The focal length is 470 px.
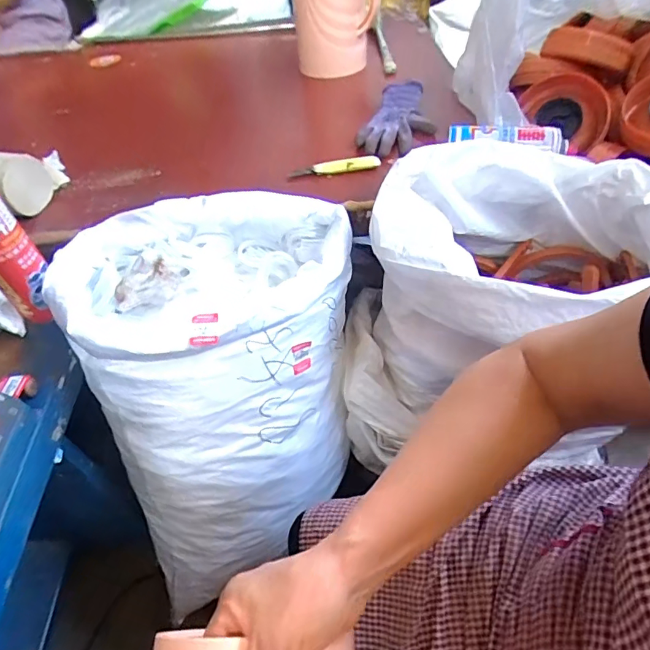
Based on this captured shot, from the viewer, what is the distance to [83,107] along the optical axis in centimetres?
97.0

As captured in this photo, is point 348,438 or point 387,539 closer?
point 387,539

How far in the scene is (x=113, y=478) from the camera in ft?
2.164

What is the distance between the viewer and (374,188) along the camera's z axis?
694 millimetres

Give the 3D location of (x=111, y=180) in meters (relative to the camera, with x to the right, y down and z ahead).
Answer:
(-0.313, -0.211, 0.688)

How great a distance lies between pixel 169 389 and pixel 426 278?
1.043 feet

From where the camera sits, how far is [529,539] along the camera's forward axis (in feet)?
1.399

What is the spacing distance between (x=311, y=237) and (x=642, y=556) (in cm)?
50.4

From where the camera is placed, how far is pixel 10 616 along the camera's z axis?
2.340 feet

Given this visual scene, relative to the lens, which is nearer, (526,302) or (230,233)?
(526,302)

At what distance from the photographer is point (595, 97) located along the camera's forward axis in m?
0.641

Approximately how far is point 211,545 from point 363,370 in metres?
0.331

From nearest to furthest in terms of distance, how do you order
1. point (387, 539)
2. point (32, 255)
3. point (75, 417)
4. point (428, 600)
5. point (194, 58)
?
point (387, 539), point (428, 600), point (32, 255), point (75, 417), point (194, 58)

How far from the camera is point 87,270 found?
610 mm

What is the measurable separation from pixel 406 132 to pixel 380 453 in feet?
1.579

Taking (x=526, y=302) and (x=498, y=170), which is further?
(x=498, y=170)

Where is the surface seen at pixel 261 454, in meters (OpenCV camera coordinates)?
(-0.084, 0.173, 0.626)

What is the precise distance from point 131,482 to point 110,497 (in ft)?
0.122

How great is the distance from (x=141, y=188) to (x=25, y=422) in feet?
1.223

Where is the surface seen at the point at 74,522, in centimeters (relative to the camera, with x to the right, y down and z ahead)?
(-37.9, 29.9, 71.2)

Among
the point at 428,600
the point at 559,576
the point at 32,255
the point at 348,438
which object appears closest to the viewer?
the point at 559,576

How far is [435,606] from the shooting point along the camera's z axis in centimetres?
45.0

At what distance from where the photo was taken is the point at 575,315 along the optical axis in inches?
19.08
